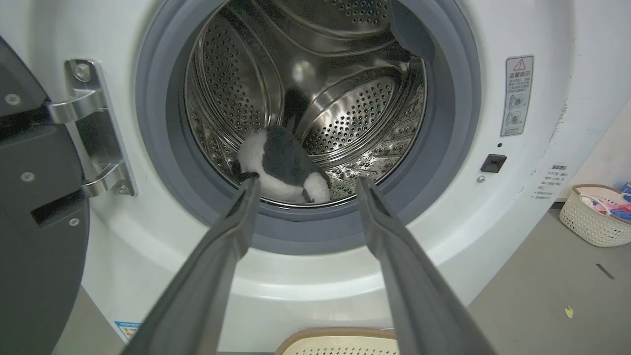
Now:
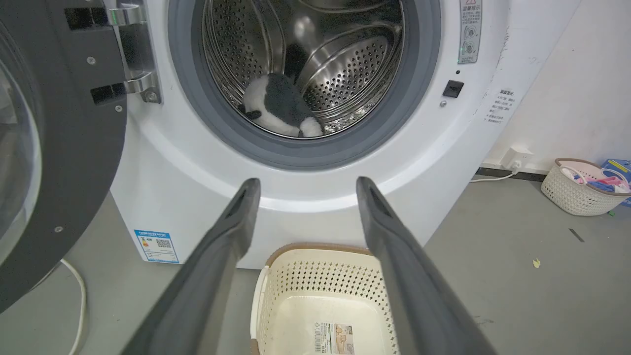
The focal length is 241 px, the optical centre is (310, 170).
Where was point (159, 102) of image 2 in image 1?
[132, 194]
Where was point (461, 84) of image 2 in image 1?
[503, 157]
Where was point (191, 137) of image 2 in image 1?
[173, 227]
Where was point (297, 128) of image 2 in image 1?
[301, 187]
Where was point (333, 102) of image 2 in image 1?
[337, 145]
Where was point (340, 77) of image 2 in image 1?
[344, 119]
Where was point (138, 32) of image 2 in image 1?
[98, 120]
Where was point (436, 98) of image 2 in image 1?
[473, 173]
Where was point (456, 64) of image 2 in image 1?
[498, 137]
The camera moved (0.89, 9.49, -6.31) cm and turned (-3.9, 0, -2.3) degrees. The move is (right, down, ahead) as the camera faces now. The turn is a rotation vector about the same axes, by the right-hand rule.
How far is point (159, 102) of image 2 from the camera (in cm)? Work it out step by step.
Match in image 1: (132, 194)
Lens distortion: small
Without the rotation = (132, 194) rotated by (3.9, 0, 2.3) degrees = (132, 170)
Shift in y = 170 - 102 = 68 px
Pixels from centre = 170 - 170 = 0 px
Depth = (focal length × move down - pixels from centre × move ahead) / shift = (241 × 9.49 - 0 × (-6.31)) / 68 = (2287.09 - 0) / 68 = 2287.09 / 68 = 33.6 cm
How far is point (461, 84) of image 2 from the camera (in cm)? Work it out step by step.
Match in image 1: (503, 157)
Lens distortion: too large to triangulate
Depth ≈ 32.2 cm
